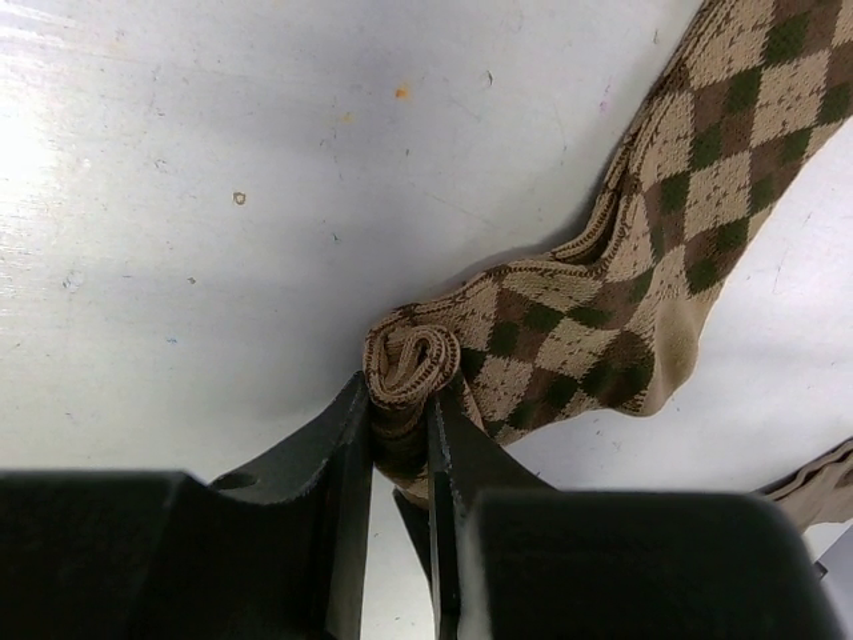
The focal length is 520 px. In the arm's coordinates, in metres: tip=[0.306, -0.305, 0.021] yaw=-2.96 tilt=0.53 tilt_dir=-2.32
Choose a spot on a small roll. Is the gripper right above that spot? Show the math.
Small roll: pixel (415, 362)
Where the gripper would land: (403, 385)
Offset right in the picture: about 0.002 m
Offset up in the picture: about 0.012 m
Picture right, in the arm's axes = (cos(yaw), sin(yaw)) = (cos(-2.96), sin(-2.96)) = (-0.984, -0.181)
Picture up, in the arm's axes = (-sin(yaw), cos(yaw)) = (0.181, -0.984)
Move = offset right * picture right + offset up * picture up = 0.002 * (-0.984, -0.181) + 0.012 * (0.181, -0.984) = (0.000, -0.012) m
Goal = tip + move = (0.306, -0.305) + (0.000, -0.012) = (0.306, -0.317) m
Distance to move = sqrt(0.000^2 + (-0.012)^2) = 0.012 m
Lined up (within 0.02 m)? 0.012 < 0.02, so yes
